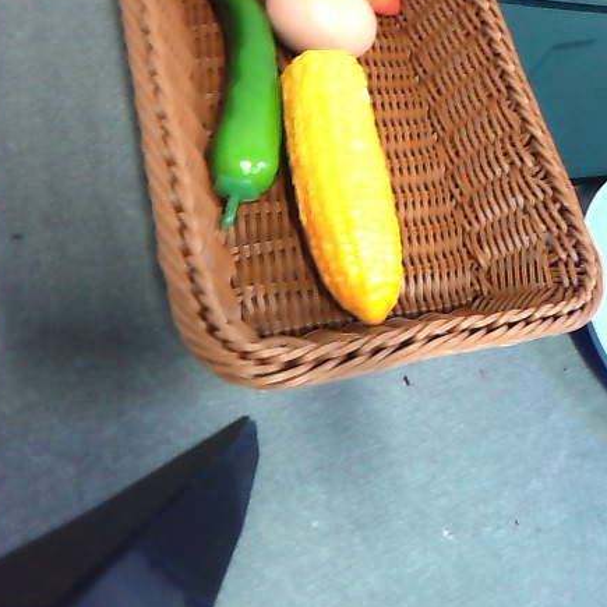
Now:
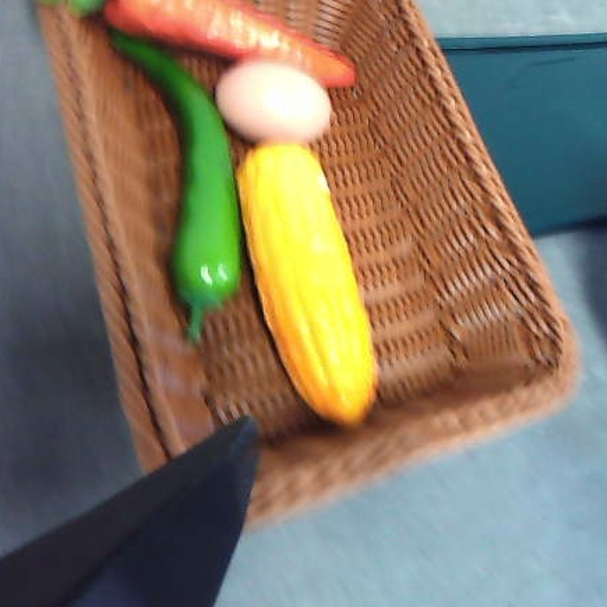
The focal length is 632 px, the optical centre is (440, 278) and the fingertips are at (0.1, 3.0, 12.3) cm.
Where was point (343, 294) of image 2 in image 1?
[378, 194]
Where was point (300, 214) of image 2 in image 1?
[343, 113]
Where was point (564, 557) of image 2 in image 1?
[568, 480]
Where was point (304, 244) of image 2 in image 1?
[345, 141]
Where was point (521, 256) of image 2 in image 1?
[554, 183]
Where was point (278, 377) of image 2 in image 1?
[305, 273]
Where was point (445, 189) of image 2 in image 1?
[483, 118]
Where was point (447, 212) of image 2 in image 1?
[483, 142]
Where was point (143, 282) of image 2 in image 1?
[187, 162]
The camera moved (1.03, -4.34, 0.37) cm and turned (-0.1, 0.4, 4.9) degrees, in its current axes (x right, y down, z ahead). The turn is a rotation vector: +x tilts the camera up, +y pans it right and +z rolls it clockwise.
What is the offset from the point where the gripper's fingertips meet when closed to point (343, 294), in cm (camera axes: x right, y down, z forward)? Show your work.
Match in image 1: (378, 194)
Lens distortion: small
Corrected for the turn = (378, 194) rotated by (0.1, -0.4, -4.9) degrees = (367, 199)
Shift in y = 199 - 294 = -95 px
Pixels from centre = 199 - 278 = -79 px
Depth = (focal length * move down - pixels from centre * move ahead) / shift = (632 * (-4.34) - (-79) * 0.37) / (-95) = (-2742.88 - (-29.23)) / (-95) = -2713.65 / (-95) = 28.6 cm
Right of the camera = (x - centre x) * depth / focal length = (343 - 440) * 28.6 / 632 = -4.4 cm
Down from the camera = (y - centre y) * depth / focal length = (294 - 278) * 28.6 / 632 = 0.7 cm
Offset = (right, down, depth) - fingertips = (-4.4, 0.7, 28.6) - (0.1, 3.0, 12.3) = (-4.5, -2.3, 16.3) cm
Is that point where the fingertips would close? no
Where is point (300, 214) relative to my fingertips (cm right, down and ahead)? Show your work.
Match in image 1: (343, 113)
Lens distortion: small
Corrected for the turn = (343, 113) rotated by (0.1, -0.4, -4.9) degrees = (325, 121)
Shift in y = 121 - 214 = -93 px
Pixels from centre = 121 - 278 = -157 px
Depth = (focal length * move down - pixels from centre * move ahead) / shift = (632 * (-4.34) - (-157) * 0.37) / (-93) = (-2742.88 - (-58.09)) / (-93) = -2684.79 / (-93) = 28.9 cm
Right of the camera = (x - centre x) * depth / focal length = (300 - 440) * 28.9 / 632 = -6.4 cm
Down from the camera = (y - centre y) * depth / focal length = (214 - 278) * 28.9 / 632 = -2.9 cm
Offset = (right, down, depth) - fingertips = (-6.4, -2.9, 28.9) - (0.1, 3.0, 12.3) = (-6.5, -5.9, 16.6) cm
Is that point where the fingertips would close? no
